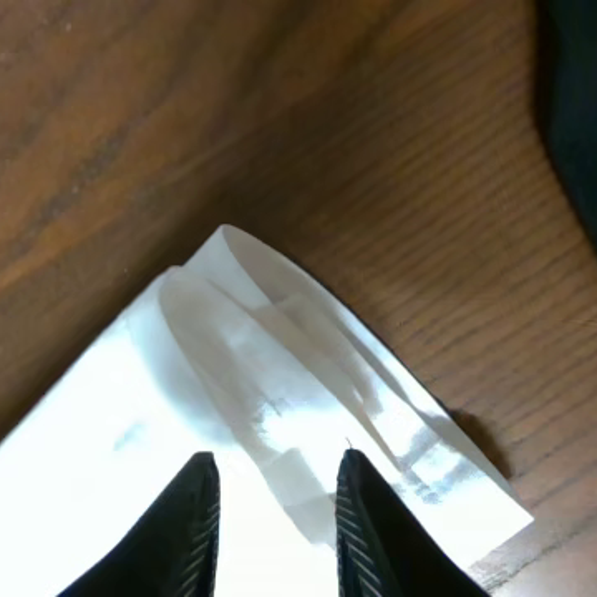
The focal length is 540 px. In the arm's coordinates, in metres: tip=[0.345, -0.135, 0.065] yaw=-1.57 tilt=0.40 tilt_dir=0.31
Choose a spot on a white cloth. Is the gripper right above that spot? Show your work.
White cloth: at (237, 370)
Where the gripper would land: (308, 402)
Offset right in the image ≈ -0.021 m
Offset up in the image ≈ 0.010 m
Image right, in the arm's axes = (cos(yaw), sin(yaw)) = (cos(-1.57), sin(-1.57)) = (0.001, -1.000)
Image up, in the arm's axes = (-sin(yaw), cos(yaw)) = (1.000, 0.001)
Move = offset right · image right + offset up · image up = -0.021 · (0.001, -1.000) + 0.010 · (1.000, 0.001) = (0.010, 0.021) m
Goal = tip + move = (0.345, -0.135) + (0.010, 0.021) = (0.355, -0.114) m
Distance to move = √(0.010² + 0.021²) = 0.023 m
Lined up (within 0.02 m)? 0.023 ≥ 0.02, so no
